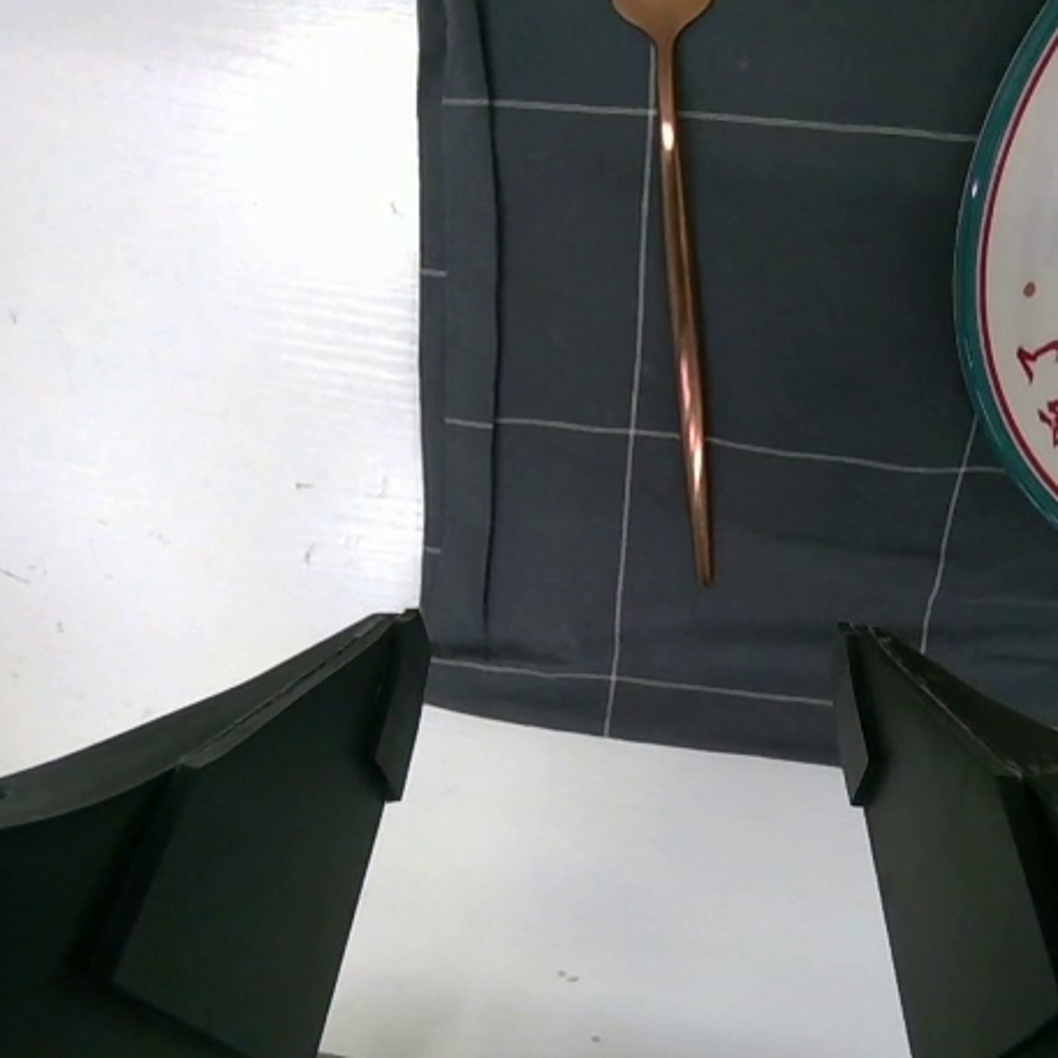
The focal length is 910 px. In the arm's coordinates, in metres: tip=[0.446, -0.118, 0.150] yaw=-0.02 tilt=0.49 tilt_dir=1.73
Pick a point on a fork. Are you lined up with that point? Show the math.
Fork: pixel (674, 274)
Spot straight below the gripper: (682, 424)
Error right in the image ≈ -0.003 m
Error up in the image ≈ 0.043 m
Image right, in the arm's axes = (cos(yaw), sin(yaw)) = (cos(-0.02), sin(-0.02)) = (1.000, -0.020)
Image up, in the arm's axes = (-sin(yaw), cos(yaw)) = (0.020, 1.000)
Move = error right · image right + error up · image up = -0.003 · (1.000, -0.020) + 0.043 · (0.020, 1.000) = (-0.002, 0.043) m
Goal = tip + move = (0.446, -0.118) + (-0.002, 0.043) = (0.444, -0.075) m
Length of the move = √((-0.002)² + 0.043²) = 0.043 m
Lined up (within 0.02 m)? 0.043 ≥ 0.02, so no
